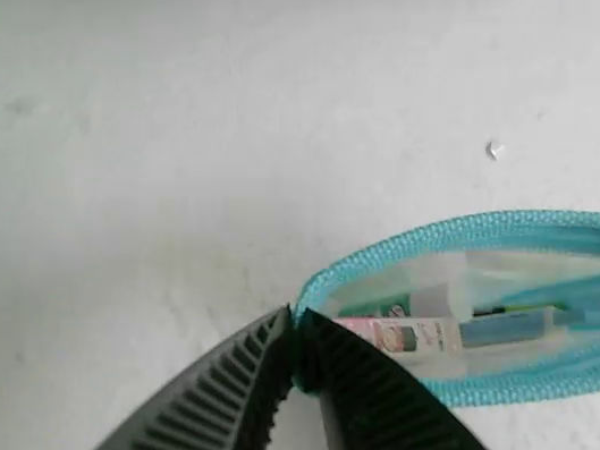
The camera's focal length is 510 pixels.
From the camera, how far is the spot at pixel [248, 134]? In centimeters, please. Roughly 33.7 centimeters.
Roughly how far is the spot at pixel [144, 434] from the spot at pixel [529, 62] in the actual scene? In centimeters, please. Around 34.8 centimeters, point to point.
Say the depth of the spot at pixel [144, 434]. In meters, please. I'd estimate 0.087 meters.
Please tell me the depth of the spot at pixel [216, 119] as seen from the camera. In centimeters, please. I'd estimate 33.9 centimeters.
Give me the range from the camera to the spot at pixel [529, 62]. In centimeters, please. Approximately 34.6 centimeters.
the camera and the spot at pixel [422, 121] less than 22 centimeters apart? no
